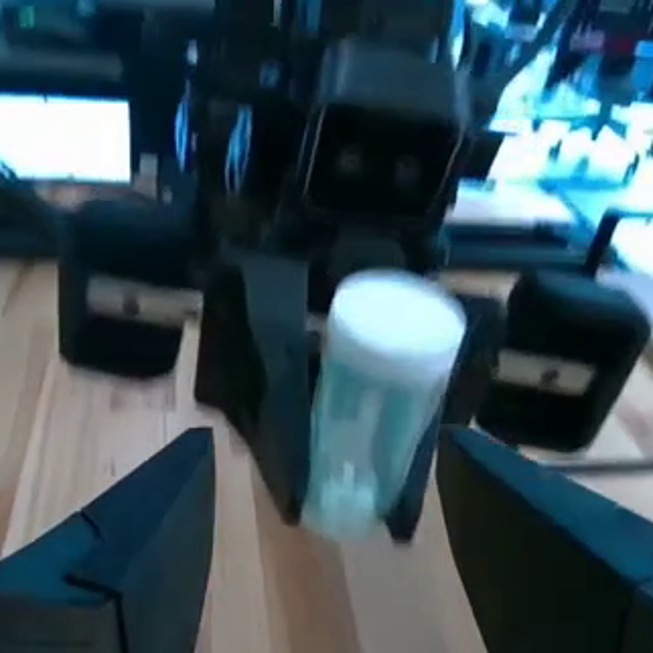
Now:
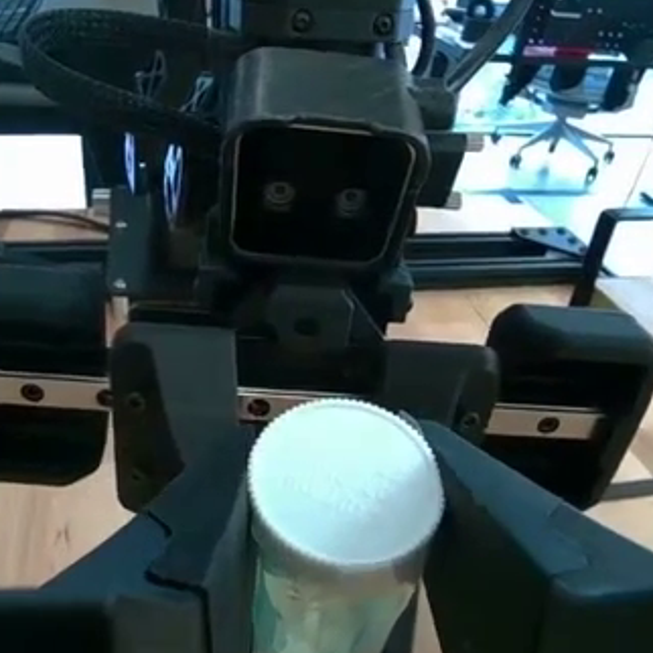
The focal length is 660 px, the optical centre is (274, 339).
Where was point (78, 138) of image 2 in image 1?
[126, 108]
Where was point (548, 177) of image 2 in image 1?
[587, 168]
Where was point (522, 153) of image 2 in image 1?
[561, 143]
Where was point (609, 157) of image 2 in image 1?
[651, 150]
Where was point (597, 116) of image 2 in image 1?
[643, 106]
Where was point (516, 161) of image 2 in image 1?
[554, 151]
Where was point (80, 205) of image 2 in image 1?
[124, 175]
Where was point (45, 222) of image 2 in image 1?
[91, 190]
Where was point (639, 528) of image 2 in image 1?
[626, 501]
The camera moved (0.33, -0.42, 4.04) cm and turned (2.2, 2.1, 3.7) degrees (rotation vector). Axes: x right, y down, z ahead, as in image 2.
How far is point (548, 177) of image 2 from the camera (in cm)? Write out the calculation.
Match in image 1: (587, 168)
Lens distortion: small
Without the rotation = (587, 168) rotated by (-2.2, -2.1, -3.7) degrees = (545, 179)
Shift in x = 545 − 548 = -3 px, too small to triangulate
Depth by eye ≈ 322.9 cm
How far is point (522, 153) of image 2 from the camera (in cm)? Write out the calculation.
Match in image 1: (561, 143)
Lens distortion: small
Without the rotation = (561, 143) rotated by (-2.2, -2.1, -3.7) degrees = (518, 156)
Shift in x = 518 − 522 = -4 px, too small to triangulate
Depth by eye ≈ 342.1 cm
